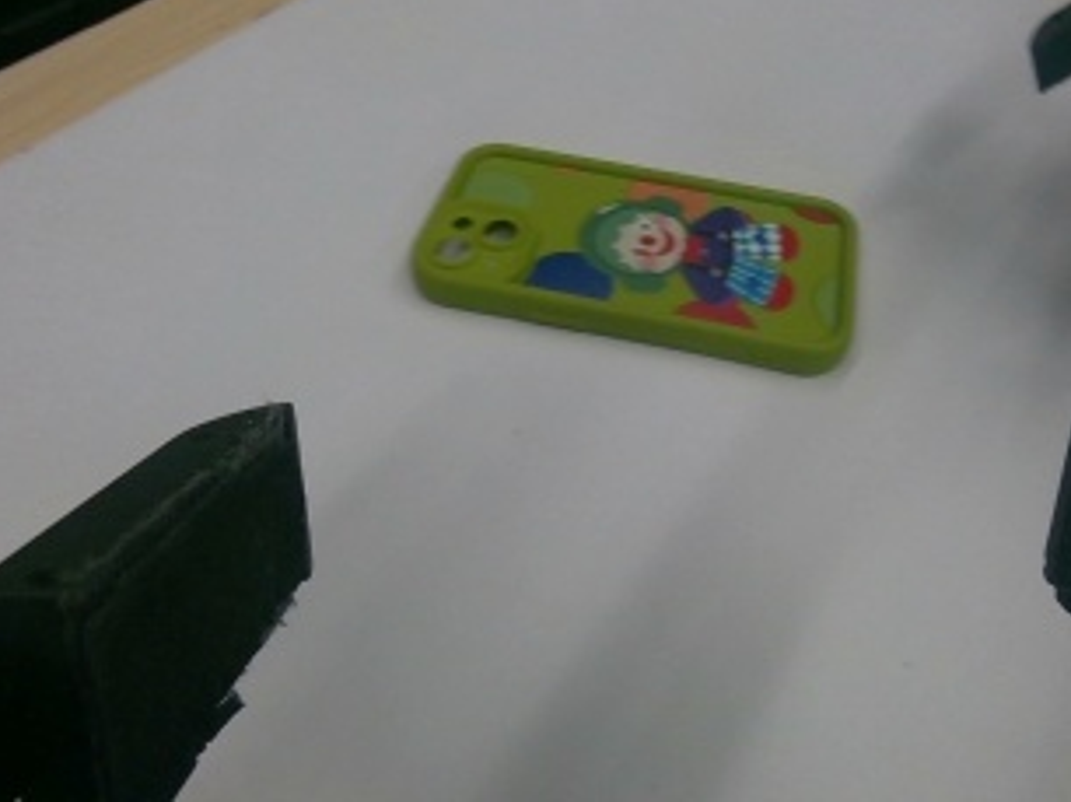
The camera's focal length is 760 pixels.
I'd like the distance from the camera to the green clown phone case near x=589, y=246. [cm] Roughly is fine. approx. 26 cm
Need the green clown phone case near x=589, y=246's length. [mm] approx. 147 mm
